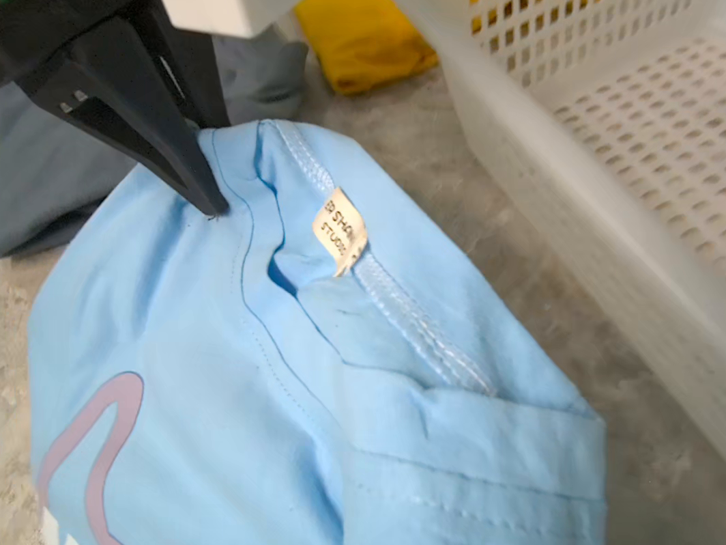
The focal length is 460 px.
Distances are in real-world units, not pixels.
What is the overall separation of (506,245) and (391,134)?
0.292 feet

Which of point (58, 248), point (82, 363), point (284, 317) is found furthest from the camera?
point (58, 248)

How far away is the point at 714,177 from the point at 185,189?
0.839 feet

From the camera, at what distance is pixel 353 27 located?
30.0 cm

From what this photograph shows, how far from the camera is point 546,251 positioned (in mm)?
224

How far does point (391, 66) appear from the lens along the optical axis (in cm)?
28.4

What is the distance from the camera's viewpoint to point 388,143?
0.260m

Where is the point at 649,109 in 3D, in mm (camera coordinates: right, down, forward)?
(163, -85, 256)

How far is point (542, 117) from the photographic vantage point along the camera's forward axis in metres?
0.139

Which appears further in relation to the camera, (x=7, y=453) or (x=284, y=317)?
(x=7, y=453)

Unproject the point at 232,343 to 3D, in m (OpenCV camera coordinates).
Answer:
(-0.051, 0.027, 0.184)

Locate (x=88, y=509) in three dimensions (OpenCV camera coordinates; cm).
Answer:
(-11.7, 9.5, 19.7)

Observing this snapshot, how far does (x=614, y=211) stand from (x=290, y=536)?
12.8 centimetres

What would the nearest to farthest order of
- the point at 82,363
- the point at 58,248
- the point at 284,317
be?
1. the point at 284,317
2. the point at 82,363
3. the point at 58,248

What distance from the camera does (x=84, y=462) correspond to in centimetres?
20.7

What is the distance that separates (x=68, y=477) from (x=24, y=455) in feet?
0.120

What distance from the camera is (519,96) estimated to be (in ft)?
0.470

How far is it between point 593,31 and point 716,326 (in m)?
0.211

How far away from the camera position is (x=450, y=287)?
0.124 metres

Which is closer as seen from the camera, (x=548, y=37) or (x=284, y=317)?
(x=284, y=317)

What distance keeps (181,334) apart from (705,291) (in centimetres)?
18.9

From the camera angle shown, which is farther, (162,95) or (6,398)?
(6,398)

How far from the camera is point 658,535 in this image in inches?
6.67
